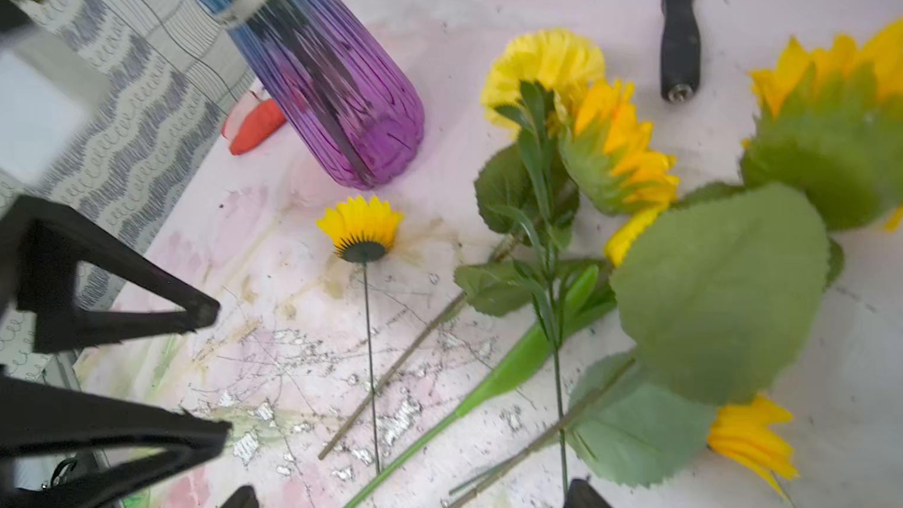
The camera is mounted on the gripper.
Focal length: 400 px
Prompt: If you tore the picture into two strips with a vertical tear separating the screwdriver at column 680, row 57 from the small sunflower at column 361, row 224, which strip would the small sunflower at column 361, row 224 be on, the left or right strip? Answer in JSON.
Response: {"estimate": "left"}

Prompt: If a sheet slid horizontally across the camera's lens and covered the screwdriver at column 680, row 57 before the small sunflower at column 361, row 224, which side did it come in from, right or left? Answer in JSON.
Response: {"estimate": "right"}

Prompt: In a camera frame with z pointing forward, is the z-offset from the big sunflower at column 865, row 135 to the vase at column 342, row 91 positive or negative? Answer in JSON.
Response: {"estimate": "positive"}

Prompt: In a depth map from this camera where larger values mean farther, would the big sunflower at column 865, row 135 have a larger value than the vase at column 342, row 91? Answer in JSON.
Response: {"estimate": "no"}

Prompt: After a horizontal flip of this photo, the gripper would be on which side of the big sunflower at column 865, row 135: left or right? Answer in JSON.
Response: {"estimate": "right"}

